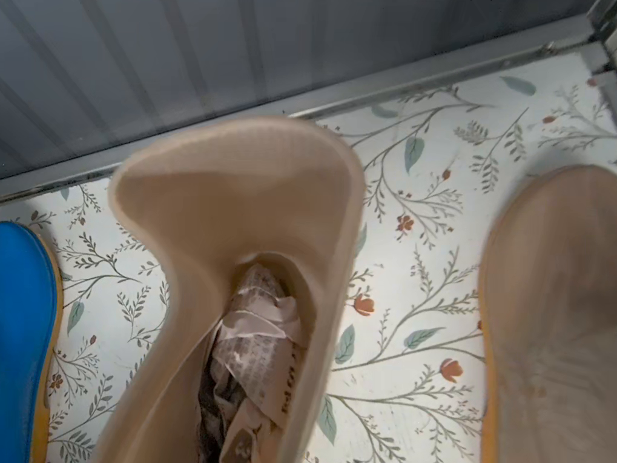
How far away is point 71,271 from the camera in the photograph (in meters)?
0.369

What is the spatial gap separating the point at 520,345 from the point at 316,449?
15.5 centimetres

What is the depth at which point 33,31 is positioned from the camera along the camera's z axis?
285mm

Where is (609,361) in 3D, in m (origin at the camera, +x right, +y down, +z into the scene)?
(0.135, 0.059, 0.233)

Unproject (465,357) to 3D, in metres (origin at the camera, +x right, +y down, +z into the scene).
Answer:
(0.112, 0.090, 0.345)

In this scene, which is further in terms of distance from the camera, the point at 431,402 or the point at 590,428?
the point at 431,402

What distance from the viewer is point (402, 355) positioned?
1.130 feet

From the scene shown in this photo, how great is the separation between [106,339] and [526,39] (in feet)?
1.528

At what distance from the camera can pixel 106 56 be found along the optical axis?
0.327 m

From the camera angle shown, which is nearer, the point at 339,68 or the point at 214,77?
the point at 214,77

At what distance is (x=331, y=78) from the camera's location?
43.9 cm

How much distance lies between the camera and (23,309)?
31.7 centimetres

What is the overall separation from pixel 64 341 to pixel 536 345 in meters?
0.375

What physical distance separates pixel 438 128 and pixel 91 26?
30.3 centimetres

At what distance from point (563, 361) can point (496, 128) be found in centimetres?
20.4

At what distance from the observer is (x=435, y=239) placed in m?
0.374

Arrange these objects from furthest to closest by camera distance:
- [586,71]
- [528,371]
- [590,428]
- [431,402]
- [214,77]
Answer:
1. [586,71]
2. [214,77]
3. [431,402]
4. [528,371]
5. [590,428]

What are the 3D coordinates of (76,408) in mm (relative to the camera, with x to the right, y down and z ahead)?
(-213, 153, 327)

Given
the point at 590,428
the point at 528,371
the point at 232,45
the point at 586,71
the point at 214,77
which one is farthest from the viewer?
the point at 586,71

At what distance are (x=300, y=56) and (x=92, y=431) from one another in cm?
37.3

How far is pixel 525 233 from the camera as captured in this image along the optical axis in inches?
13.41

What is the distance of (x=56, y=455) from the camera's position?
314 mm

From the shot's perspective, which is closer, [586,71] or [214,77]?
[214,77]
